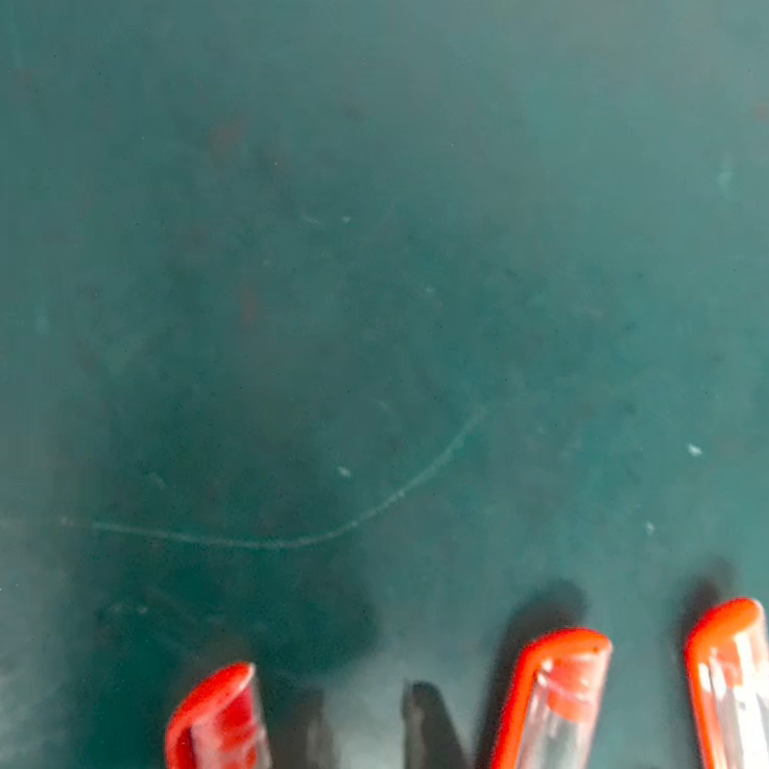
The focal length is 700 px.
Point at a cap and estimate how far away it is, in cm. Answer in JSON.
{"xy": [559, 670], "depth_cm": 10.9}
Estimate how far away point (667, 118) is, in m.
0.12
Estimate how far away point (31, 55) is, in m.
0.10
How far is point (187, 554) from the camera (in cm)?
9.9
